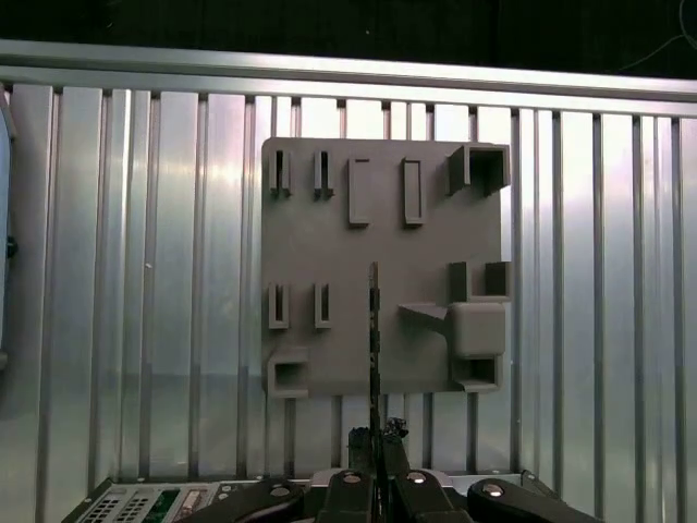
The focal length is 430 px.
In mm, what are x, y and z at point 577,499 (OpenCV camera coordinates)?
(207, 208, 383)

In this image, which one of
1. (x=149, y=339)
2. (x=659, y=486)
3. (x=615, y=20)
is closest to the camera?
(x=149, y=339)

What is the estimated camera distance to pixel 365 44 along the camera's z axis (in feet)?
3.939

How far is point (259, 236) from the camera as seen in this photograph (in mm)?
364

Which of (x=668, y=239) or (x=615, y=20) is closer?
(x=668, y=239)

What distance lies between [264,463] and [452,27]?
1.277m

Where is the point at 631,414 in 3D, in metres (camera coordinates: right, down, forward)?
(0.259, 0.134, 0.389)

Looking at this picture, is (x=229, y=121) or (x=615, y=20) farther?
(x=615, y=20)

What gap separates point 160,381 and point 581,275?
1.242 ft

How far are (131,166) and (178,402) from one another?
7.90 inches

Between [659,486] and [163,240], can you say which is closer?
[163,240]

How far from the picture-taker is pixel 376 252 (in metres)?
0.367

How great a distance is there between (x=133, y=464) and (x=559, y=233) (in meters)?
0.416

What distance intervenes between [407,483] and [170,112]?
1.160ft

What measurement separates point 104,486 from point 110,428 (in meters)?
0.043

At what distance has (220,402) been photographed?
1.177 feet

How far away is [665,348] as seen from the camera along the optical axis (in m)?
0.395

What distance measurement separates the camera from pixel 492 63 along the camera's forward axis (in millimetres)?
1243

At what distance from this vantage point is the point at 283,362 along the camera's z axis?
32.0 centimetres

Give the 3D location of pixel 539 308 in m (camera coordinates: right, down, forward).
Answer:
(0.172, 0.037, 0.385)

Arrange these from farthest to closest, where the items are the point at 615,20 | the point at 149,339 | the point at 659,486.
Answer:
1. the point at 615,20
2. the point at 659,486
3. the point at 149,339

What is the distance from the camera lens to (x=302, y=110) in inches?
14.64

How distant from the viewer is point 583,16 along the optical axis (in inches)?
50.76
